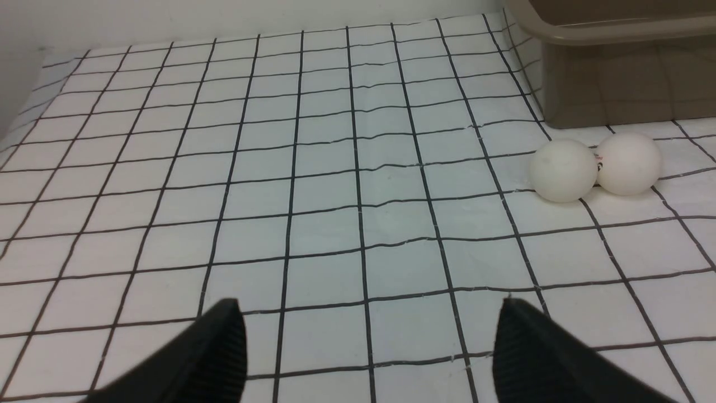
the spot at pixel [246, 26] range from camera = 54.7 centimeters
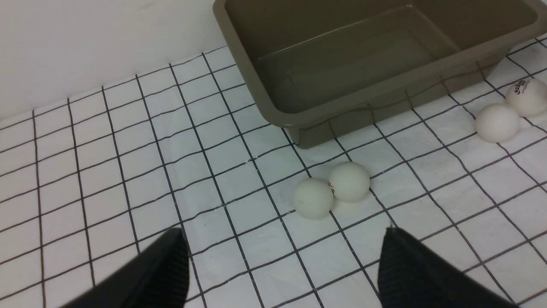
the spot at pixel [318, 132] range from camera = 40.1 centimeters
